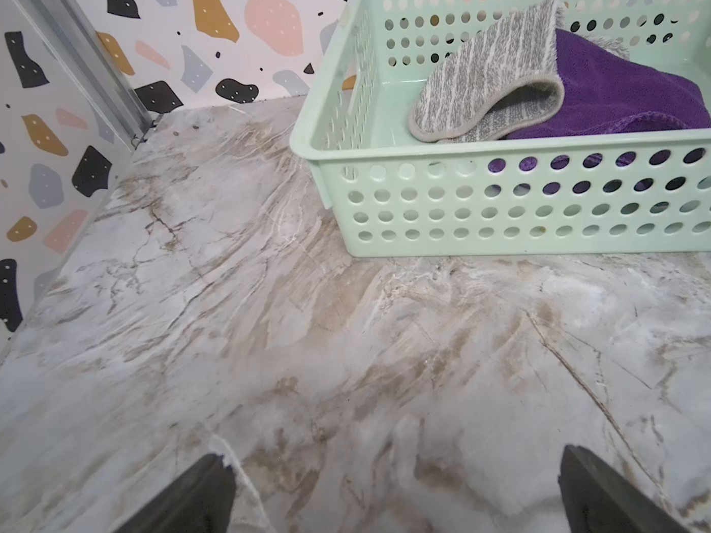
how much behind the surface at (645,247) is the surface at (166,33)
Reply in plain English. 21.1 centimetres more distance.
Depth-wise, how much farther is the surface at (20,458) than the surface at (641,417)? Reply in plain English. The surface at (20,458) is farther by 5.6 centimetres.
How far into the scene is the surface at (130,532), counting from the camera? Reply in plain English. 7.1 centimetres or so.
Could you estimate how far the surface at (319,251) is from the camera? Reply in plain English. About 24.0 centimetres from the camera.
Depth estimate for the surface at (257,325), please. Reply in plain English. 21.4 centimetres from the camera.
